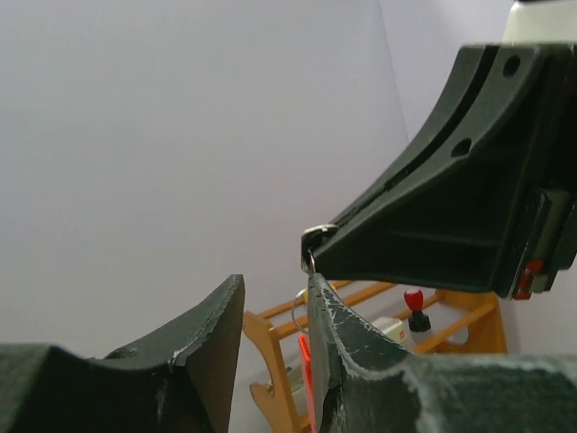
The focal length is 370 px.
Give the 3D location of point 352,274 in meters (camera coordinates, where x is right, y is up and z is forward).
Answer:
(0.029, -0.026, 0.167)

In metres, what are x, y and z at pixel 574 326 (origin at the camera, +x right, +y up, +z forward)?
(0.522, -0.200, 0.657)

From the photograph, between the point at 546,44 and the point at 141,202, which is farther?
the point at 141,202

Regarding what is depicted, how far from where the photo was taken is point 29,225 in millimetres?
548

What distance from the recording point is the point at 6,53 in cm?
54.1

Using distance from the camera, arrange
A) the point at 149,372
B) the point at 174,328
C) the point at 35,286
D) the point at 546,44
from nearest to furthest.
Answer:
the point at 149,372 < the point at 174,328 < the point at 546,44 < the point at 35,286

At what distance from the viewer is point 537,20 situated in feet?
0.517

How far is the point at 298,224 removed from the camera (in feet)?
2.475

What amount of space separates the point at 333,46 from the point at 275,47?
0.472ft

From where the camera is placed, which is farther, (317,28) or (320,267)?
(317,28)

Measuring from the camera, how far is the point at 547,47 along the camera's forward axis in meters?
0.123

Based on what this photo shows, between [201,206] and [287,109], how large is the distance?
263mm

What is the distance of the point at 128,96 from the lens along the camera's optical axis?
0.615 m

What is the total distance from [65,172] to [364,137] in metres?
0.590

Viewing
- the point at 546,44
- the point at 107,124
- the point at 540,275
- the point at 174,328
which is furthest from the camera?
the point at 107,124

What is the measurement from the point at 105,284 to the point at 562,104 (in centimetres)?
61.9

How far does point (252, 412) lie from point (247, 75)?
632 mm

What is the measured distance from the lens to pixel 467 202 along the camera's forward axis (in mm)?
158

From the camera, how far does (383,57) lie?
2.860 ft

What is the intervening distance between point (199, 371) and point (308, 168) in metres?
0.709

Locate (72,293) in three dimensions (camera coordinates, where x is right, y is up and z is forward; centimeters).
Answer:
(-33.0, -11.8, 56.8)

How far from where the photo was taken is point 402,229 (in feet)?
0.524

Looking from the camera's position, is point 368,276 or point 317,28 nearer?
point 368,276
